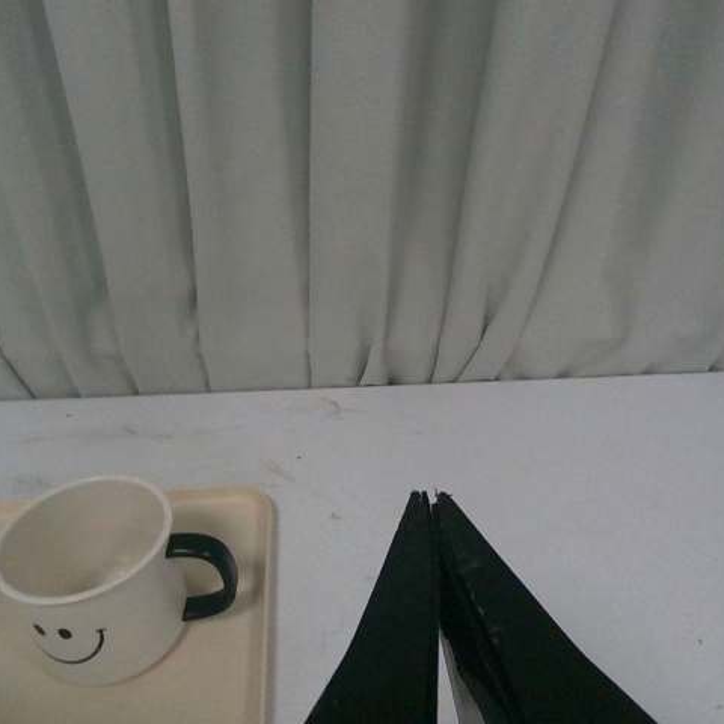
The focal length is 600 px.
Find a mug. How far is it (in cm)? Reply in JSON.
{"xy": [86, 572], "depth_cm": 39.5}
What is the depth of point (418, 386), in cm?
61.1
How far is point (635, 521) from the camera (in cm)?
45.6
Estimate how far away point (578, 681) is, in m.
0.061
